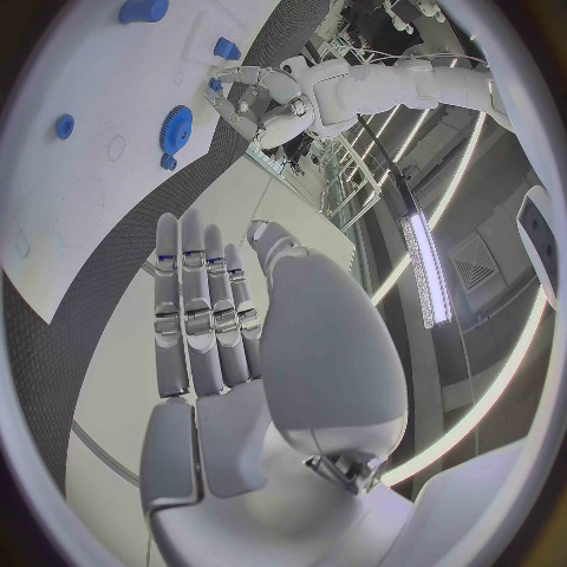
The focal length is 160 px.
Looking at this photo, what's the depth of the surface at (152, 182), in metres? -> 0.181 metres
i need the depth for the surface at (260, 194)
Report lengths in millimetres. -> 1158 millimetres
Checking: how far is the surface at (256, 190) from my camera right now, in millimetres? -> 1147 millimetres
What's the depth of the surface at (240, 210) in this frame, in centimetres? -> 110.7 centimetres
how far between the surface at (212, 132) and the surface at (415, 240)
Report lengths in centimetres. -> 73.7 centimetres
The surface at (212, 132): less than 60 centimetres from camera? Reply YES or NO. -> YES
